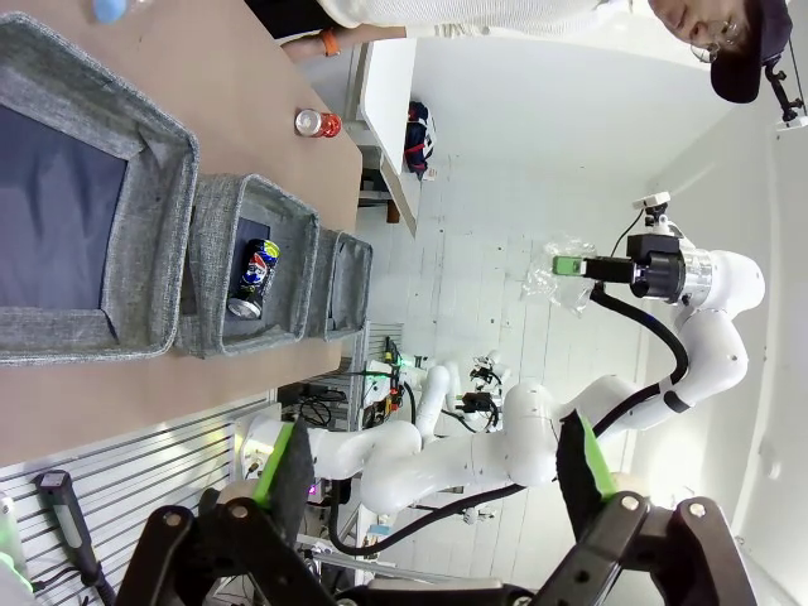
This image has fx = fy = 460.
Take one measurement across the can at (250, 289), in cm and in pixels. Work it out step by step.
Physical span ~ 12.2 cm
Opposite edges: (241, 318), (267, 240)
Span in pixels = sqrt((267 - 241)**2 + (318 - 240)**2) = 82 px
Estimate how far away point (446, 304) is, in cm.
363.4
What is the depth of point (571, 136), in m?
2.863
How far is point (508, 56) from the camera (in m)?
2.089
